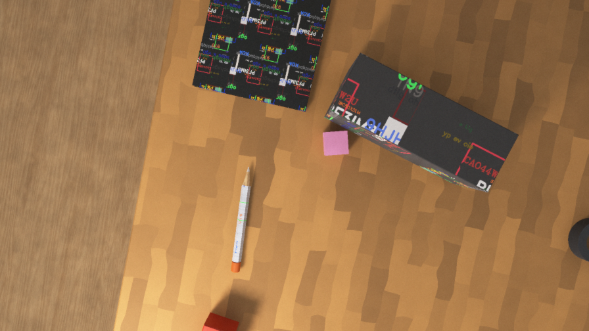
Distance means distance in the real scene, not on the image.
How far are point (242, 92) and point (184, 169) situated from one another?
11.7 cm

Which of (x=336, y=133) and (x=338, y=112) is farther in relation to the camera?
(x=336, y=133)

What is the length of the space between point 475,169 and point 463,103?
0.13 m

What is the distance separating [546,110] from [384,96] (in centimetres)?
23.7

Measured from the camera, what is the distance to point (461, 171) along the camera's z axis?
426mm

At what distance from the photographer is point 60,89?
1.23 metres

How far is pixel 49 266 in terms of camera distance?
125.7 cm

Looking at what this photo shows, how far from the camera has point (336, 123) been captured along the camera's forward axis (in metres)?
0.52

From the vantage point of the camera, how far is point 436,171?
48.1cm

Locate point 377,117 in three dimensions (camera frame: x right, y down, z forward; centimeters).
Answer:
(8.1, -4.7, 42.4)

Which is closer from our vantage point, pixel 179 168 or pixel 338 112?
pixel 338 112

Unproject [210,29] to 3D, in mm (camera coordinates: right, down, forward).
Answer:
(-98, -159, 511)

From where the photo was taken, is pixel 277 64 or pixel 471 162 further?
pixel 277 64

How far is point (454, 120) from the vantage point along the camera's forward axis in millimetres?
424

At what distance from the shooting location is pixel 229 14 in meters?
0.51

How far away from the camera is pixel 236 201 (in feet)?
1.75

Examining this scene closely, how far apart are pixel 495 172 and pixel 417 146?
81 millimetres

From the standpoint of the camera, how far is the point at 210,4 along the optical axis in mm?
510

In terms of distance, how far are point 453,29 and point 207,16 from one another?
0.953ft

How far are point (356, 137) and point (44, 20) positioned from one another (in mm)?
1104

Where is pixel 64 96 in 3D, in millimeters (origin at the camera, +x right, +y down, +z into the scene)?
(-649, -193, 1232)
